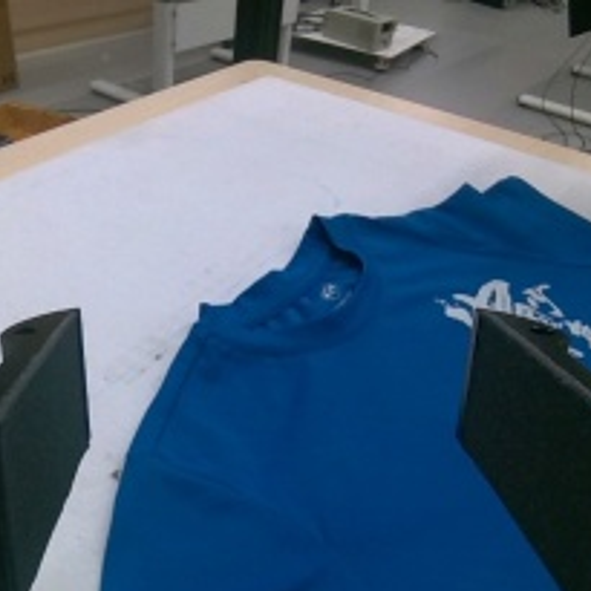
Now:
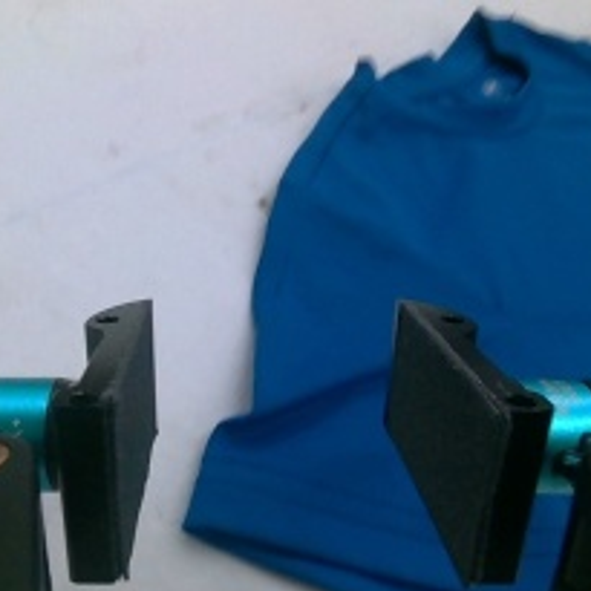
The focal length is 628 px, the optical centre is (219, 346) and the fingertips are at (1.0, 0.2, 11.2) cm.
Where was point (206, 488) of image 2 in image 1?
out of view
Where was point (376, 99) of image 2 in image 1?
[217, 337]
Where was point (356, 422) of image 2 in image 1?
out of view
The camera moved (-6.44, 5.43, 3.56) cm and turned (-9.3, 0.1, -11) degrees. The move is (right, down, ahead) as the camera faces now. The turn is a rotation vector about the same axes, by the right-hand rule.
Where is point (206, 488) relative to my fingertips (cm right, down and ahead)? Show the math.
Match in image 1: out of view, so can't triangulate
Depth by eye ≈ 15.0 cm
Right of the camera = (x - centre x) × depth / focal length = (206 - 219) × 15.0 / 628 = -0.3 cm
Down from the camera = (y - centre y) × depth / focal length = (488 - 346) × 15.0 / 628 = 3.4 cm
From the fingertips = (right, down, depth) - fingertips = (-0.3, 3.4, 15.0) - (1.0, 0.2, 11.2) = (-1.3, 3.2, 3.8) cm
Between the fingers? no
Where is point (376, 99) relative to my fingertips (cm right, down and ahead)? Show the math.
Match in image 1: (217, 337)
Lens distortion: small
Corrected for the turn = (217, 337) rotated by (9.3, -0.1, 11) degrees = (228, 234)
Shift in x = 228 - 376 = -148 px
Pixels from centre = 228 - 219 = 9 px
Depth = (focal length × move right - pixels from centre × move ahead) / shift = (628 × (-6.44) - 9 × 3.56) / (-148) = (-4044.32 - 32.04) / (-148) = -4076.36 / (-148) = 27.5 cm
Right of the camera = (x - centre x) × depth / focal length = (376 - 219) × 27.5 / 628 = 6.9 cm
Down from the camera = (y - centre y) × depth / focal length = (99 - 346) × 27.5 / 628 = -10.8 cm
From the fingertips = (right, down, depth) - fingertips = (6.9, -10.8, 27.5) - (1.0, 0.2, 11.2) = (5.9, -11.0, 16.3) cm
Between the fingers? no
